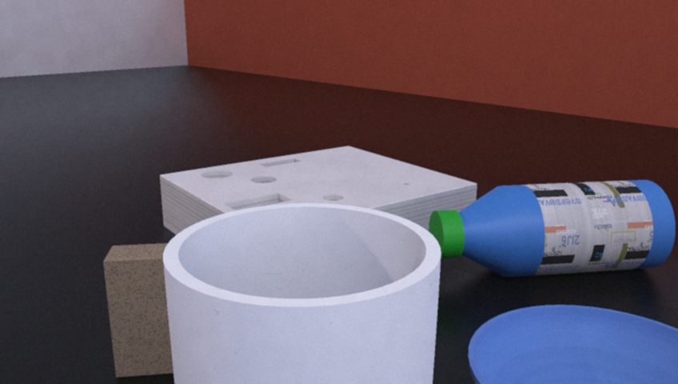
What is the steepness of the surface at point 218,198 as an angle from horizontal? 0 degrees
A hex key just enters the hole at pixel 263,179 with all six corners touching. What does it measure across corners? 1.9cm
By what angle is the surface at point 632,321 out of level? 79 degrees
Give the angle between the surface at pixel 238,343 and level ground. 90 degrees
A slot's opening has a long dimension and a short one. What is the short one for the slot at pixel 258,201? 2.0cm
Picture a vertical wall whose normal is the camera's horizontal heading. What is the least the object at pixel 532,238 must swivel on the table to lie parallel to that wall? 9 degrees
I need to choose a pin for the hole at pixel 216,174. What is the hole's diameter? 2.4cm
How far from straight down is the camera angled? 73 degrees
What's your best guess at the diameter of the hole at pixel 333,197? 1.4cm
